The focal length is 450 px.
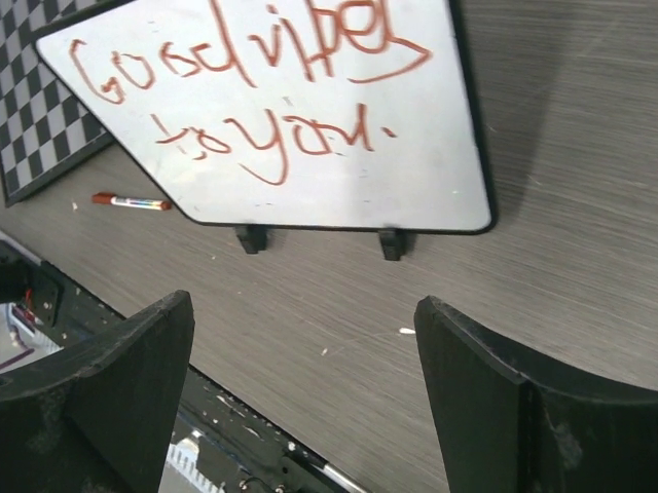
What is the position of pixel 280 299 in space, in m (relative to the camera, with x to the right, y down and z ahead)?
(-0.048, 0.051, 0.430)

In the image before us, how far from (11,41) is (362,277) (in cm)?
63.2

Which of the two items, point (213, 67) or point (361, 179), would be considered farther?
point (361, 179)

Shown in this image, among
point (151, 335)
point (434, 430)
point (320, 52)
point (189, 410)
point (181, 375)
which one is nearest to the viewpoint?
point (151, 335)

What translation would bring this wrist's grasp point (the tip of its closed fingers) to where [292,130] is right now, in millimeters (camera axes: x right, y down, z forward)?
(-15, -95, 141)

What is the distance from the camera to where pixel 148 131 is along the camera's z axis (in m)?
0.348

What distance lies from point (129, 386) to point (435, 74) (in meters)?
0.198

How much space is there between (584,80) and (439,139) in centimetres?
12.3

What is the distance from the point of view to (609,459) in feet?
0.186

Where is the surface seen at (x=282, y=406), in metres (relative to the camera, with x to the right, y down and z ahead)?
(-0.046, 0.158, 0.435)

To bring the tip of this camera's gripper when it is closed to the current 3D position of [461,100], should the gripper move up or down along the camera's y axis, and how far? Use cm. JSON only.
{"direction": "up", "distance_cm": 9.4}

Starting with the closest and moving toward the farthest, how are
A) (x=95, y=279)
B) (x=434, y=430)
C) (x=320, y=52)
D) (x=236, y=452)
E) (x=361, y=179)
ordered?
(x=320, y=52)
(x=361, y=179)
(x=434, y=430)
(x=236, y=452)
(x=95, y=279)

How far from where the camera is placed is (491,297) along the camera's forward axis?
1.088 ft

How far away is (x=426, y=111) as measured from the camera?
0.243 m

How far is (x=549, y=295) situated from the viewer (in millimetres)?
312

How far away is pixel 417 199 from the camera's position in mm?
302

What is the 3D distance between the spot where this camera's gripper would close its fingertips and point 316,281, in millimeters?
259

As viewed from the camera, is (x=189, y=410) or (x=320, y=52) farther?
(x=189, y=410)

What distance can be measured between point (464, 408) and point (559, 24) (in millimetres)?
297

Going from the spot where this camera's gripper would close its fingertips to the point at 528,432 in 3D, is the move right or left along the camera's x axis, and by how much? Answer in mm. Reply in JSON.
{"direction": "right", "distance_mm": 41}

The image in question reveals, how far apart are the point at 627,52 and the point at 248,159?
25.8 centimetres

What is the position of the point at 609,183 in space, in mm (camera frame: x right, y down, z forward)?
(180, -41, 291)

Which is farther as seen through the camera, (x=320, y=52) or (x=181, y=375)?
(x=320, y=52)

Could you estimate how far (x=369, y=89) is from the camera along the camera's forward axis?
0.244 meters

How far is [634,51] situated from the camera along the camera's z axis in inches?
11.09

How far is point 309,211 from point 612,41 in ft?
0.758

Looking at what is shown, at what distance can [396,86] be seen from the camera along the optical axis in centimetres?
23.6
